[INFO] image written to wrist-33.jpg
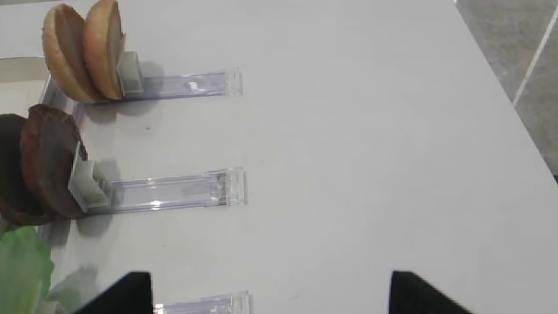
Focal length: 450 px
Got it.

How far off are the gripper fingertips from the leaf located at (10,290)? 22.7 cm
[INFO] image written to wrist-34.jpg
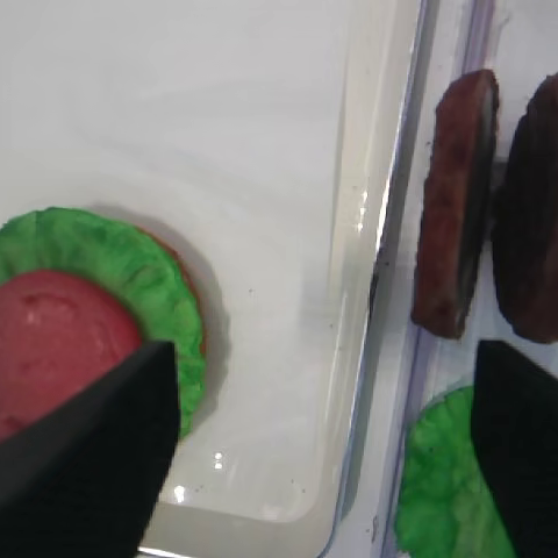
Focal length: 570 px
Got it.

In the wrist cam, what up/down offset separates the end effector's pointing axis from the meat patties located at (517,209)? 1.0 cm up
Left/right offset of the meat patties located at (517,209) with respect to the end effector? 7.0 cm right
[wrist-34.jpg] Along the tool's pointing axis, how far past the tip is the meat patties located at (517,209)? 9.2 cm
